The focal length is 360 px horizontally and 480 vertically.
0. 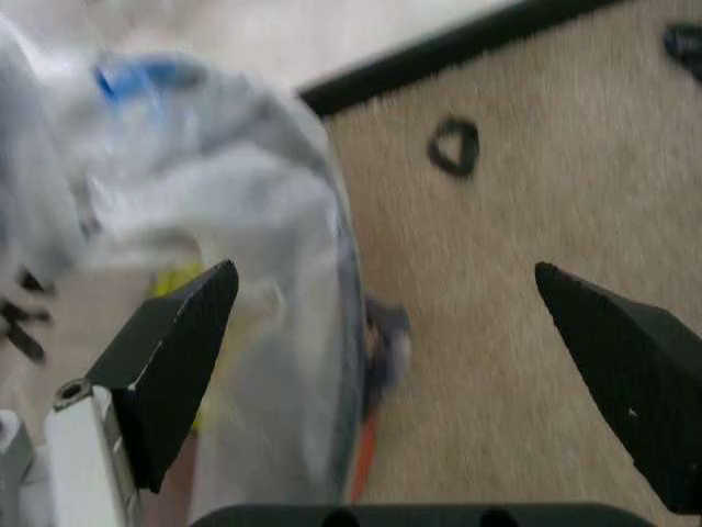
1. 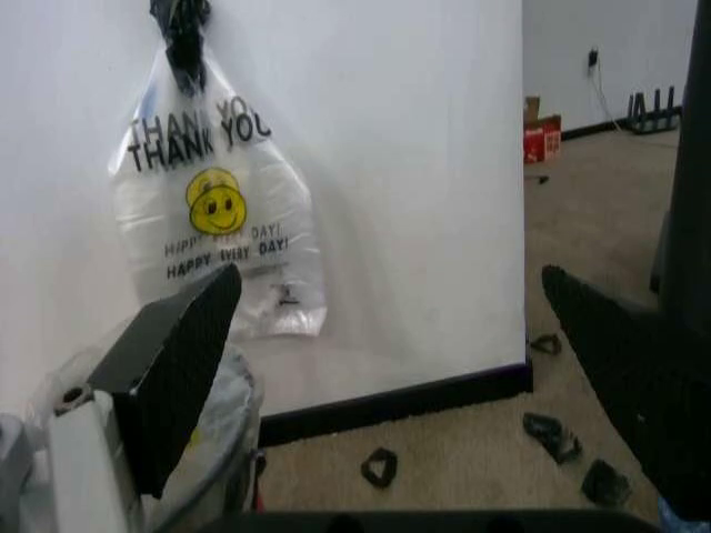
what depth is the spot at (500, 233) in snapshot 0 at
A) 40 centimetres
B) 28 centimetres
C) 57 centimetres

A

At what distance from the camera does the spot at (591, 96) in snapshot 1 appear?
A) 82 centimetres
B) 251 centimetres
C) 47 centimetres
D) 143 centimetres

B

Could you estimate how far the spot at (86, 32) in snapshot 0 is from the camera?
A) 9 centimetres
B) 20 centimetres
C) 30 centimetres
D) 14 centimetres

C

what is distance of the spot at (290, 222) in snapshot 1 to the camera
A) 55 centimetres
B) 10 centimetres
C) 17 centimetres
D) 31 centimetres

A

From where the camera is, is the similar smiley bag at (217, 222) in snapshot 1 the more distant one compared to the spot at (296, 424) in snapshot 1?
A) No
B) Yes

A

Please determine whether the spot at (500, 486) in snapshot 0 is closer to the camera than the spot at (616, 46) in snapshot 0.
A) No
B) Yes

B

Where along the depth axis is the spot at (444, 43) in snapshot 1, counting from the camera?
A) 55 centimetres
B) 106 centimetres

A

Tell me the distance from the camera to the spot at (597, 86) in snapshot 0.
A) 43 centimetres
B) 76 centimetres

A

